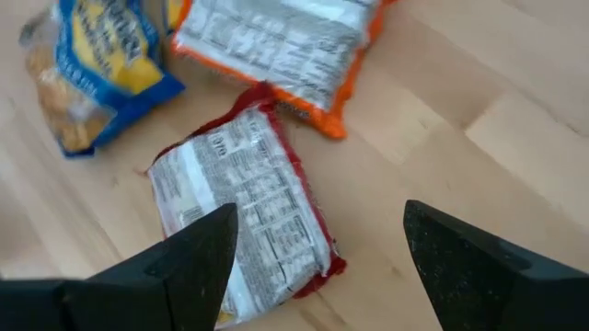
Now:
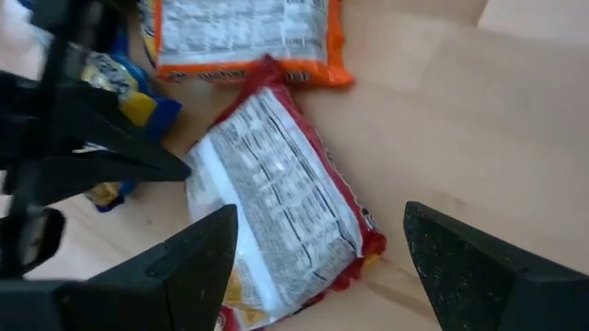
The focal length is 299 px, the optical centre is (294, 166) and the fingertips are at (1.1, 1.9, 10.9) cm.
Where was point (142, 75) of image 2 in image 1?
[153, 37]
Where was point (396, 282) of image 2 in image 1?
[323, 315]
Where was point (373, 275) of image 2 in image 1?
[308, 303]
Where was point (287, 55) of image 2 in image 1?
[298, 93]
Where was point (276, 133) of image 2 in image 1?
[264, 158]
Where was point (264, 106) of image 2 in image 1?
[255, 128]
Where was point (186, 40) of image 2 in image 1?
[211, 32]
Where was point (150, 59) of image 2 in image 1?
[165, 22]
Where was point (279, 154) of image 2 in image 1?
[265, 179]
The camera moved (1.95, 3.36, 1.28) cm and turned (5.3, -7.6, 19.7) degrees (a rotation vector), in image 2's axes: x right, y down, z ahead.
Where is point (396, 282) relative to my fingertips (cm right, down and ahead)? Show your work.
In image 1: (323, 315)
Lens distortion: small
With the camera's turn undone = (323, 315) rotated by (-5.3, 7.6, -19.7) degrees = (424, 329)
Parallax in y = 329 - 282 = 47 px
Pixels from centre = 329 - 166 = 163 px
Depth = (focal length * move down - pixels from centre * move ahead) / parallax = (299 * 3.36 - 163 * 1.28) / 47 = (1004.64 - 208.64) / 47 = 796 / 47 = 16.9 cm
Right of the camera = (x - centre x) * depth / focal length = (396 - 294) * 16.9 / 299 = 5.8 cm
Down from the camera = (y - centre y) * depth / focal length = (282 - 166) * 16.9 / 299 = 6.6 cm
From the fingertips = (right, down, depth) - fingertips = (5.8, 6.6, 16.9) - (1.1, 1.9, 10.9) = (4.7, 4.7, 6.0) cm
If I closed now, would that point be between the fingertips? no
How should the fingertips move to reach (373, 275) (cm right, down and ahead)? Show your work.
In image 1: (308, 303)
Lens distortion: small
With the camera's turn undone = (308, 303) rotated by (-5.3, 7.6, -19.7) degrees = (403, 321)
Parallax in y = 321 - 275 = 46 px
Pixels from centre = 321 - 166 = 155 px
Depth = (focal length * move down - pixels from centre * move ahead) / parallax = (299 * 3.36 - 155 * 1.28) / 46 = (1004.64 - 198.4) / 46 = 806.24 / 46 = 17.5 cm
Right of the camera = (x - centre x) * depth / focal length = (373 - 294) * 17.5 / 299 = 4.6 cm
Down from the camera = (y - centre y) * depth / focal length = (275 - 166) * 17.5 / 299 = 6.4 cm
From the fingertips = (right, down, depth) - fingertips = (4.6, 6.4, 17.5) - (1.1, 1.9, 10.9) = (3.5, 4.5, 6.6) cm
If I closed now, would that point be between the fingertips? no
